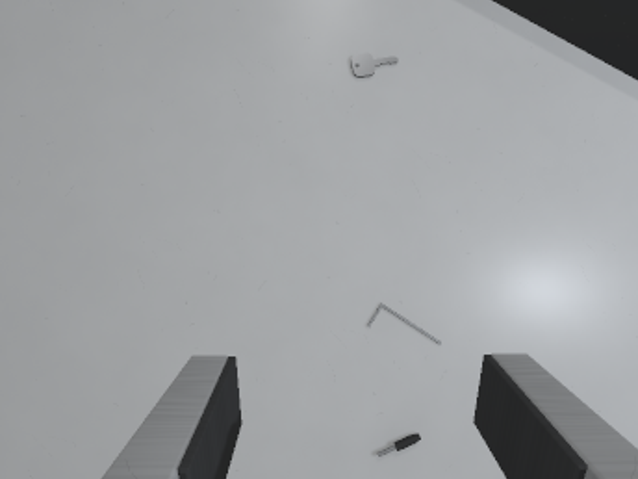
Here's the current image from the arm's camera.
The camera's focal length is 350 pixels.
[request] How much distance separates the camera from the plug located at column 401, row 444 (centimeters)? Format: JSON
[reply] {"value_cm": 30.6}
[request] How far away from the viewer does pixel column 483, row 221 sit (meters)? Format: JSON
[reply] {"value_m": 0.351}
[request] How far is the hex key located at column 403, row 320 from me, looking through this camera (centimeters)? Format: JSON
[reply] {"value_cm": 32.9}
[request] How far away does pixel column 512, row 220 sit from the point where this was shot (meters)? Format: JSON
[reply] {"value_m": 0.354}
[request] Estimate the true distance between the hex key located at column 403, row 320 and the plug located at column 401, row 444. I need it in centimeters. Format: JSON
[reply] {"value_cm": 11.2}
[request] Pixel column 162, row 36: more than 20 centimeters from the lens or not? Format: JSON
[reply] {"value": true}
